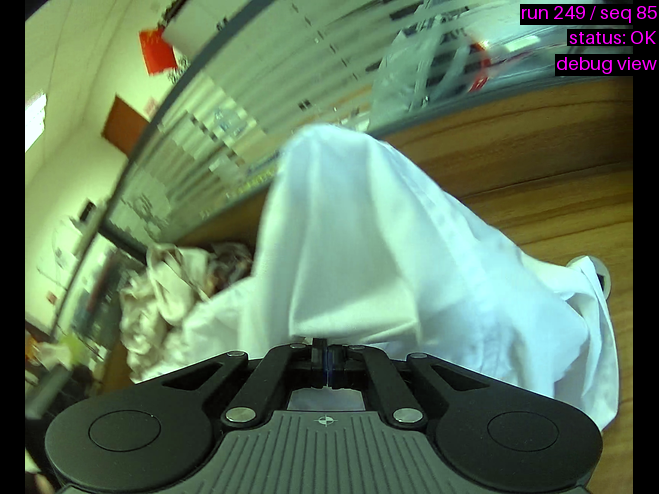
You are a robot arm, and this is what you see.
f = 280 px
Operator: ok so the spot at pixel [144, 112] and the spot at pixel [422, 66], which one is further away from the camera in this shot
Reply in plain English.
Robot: Of the spot at pixel [144, 112] and the spot at pixel [422, 66], the camera is farther from the spot at pixel [144, 112].
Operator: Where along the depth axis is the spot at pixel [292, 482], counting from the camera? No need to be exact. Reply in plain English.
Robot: The distance between the lens and the spot at pixel [292, 482] is 4 cm.
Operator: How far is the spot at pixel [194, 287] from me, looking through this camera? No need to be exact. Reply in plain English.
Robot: The depth of the spot at pixel [194, 287] is 59 cm.
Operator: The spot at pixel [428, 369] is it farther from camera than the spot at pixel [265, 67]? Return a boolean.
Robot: false
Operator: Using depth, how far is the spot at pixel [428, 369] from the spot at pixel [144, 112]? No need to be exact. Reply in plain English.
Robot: The spot at pixel [144, 112] lies at a distance from the spot at pixel [428, 369] of about 361 cm.
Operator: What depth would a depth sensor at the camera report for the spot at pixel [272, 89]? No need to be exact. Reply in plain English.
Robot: In camera coordinates, the spot at pixel [272, 89] has a depth of 31 cm.
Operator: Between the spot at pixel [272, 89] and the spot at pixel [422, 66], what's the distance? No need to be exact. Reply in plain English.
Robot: The direct distance between the spot at pixel [272, 89] and the spot at pixel [422, 66] works out to 19 cm.
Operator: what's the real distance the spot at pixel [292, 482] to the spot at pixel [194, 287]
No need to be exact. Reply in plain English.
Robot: Measured point to point, the spot at pixel [292, 482] and the spot at pixel [194, 287] are 63 cm apart.
